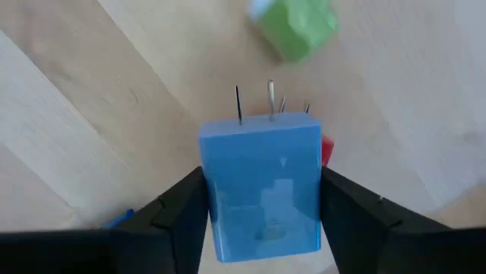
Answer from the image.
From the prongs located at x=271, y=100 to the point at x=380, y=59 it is 0.068 metres.
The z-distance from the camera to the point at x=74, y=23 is 0.126 metres.
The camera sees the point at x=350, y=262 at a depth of 0.077 metres.
